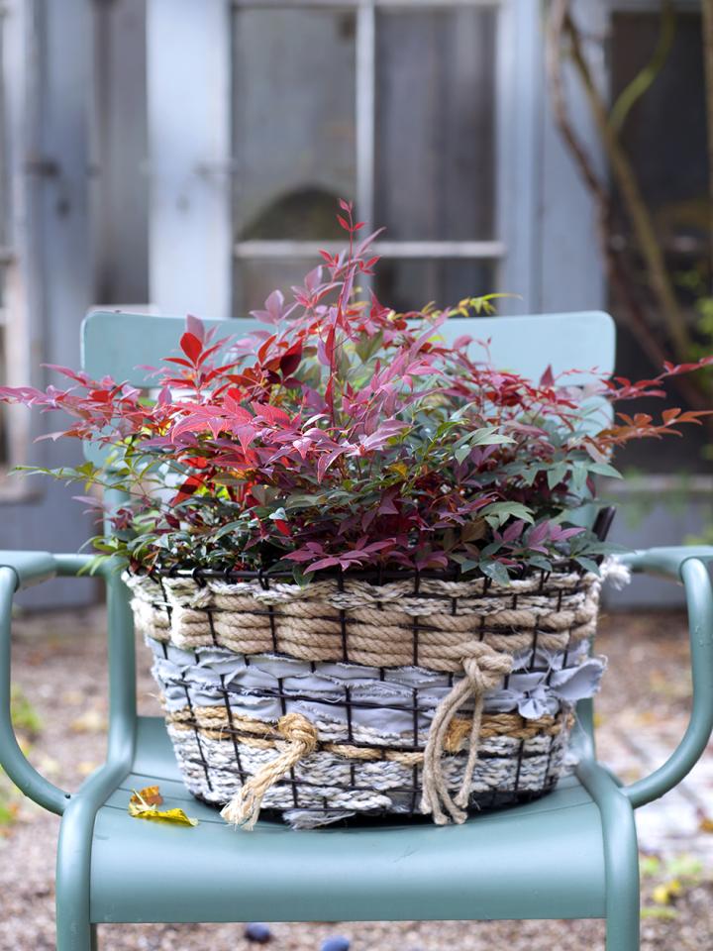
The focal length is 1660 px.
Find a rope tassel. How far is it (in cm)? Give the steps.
Position in the image: (433, 767)
Edges: (435, 820), (486, 644)
Span in the image = sqrt((486 - 435)^2 + (820 - 644)^2) = 183 px
Actual span ≈ 14.6 cm
Distance = focal length * actual span / span in the image = 1660 * 14.6 / 183 = 132.4 cm
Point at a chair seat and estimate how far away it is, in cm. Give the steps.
Position in the image: (341, 860)
Edges: (95, 856), (602, 868)
Span in the image = sqrt((602 - 95)^2 + (868 - 856)^2) = 507 px
Actual span ≈ 39.2 cm
Distance = focal length * actual span / span in the image = 1660 * 39.2 / 507 = 128.3 cm
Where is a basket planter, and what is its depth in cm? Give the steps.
Position in the image: (368, 690)
Edges: (162, 690), (594, 690)
Span in the image = 594 - 162 = 432 px
Actual span ≈ 34.7 cm
Distance = focal length * actual span / span in the image = 1660 * 34.7 / 432 = 133.3 cm
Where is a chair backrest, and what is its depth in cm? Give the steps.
Position in the image: (506, 342)
Edges: (82, 342), (613, 342)
Span in the image = 613 - 82 = 531 px
Actual span ≈ 54.0 cm
Distance = focal length * actual span / span in the image = 1660 * 54.0 / 531 = 168.8 cm
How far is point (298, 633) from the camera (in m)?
1.31
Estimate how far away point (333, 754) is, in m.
1.33
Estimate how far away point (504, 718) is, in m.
1.35
